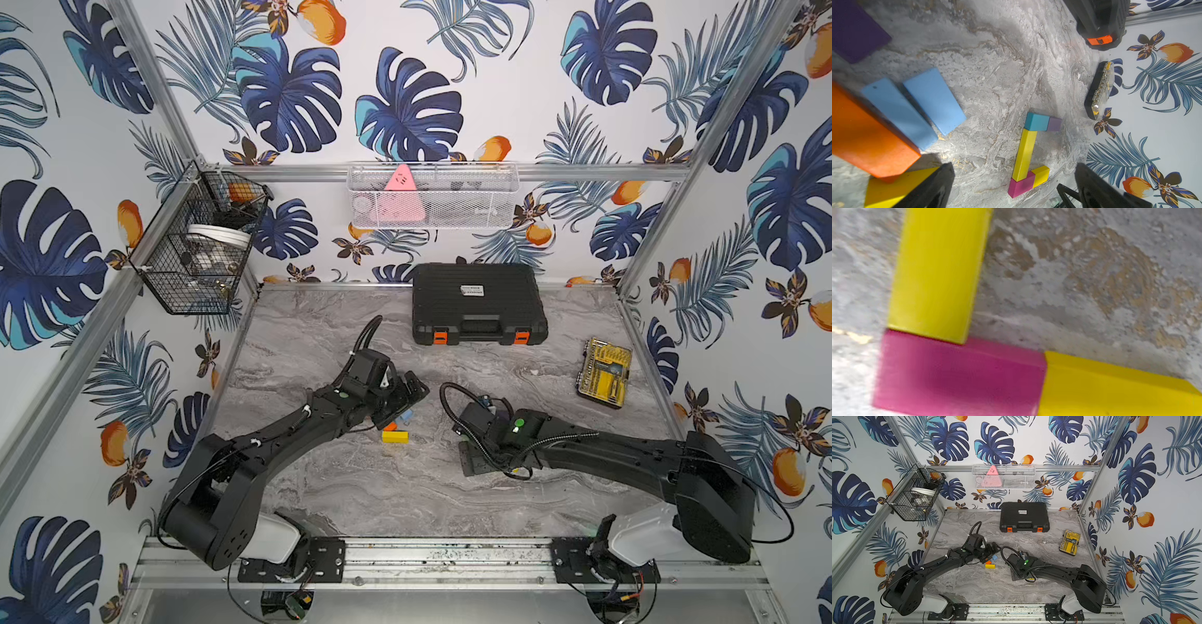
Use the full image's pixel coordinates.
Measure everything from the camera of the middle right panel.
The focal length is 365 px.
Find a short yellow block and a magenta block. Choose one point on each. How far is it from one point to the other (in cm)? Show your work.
Short yellow block: pixel (1116, 409), depth ~ 13.6 cm
Magenta block: pixel (955, 385), depth ~ 13.2 cm
Gap in the image plane ~ 6.0 cm
Depth gap = 13.6 - 13.2 = 0.4 cm
Straight-line distance = sqrt(gap in the image plane**2 + depth gap**2) = sqrt(6.0**2 + 0.4**2) = 6.0 cm
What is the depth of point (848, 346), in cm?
14.5
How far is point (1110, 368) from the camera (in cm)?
14.2
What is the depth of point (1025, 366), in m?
0.13
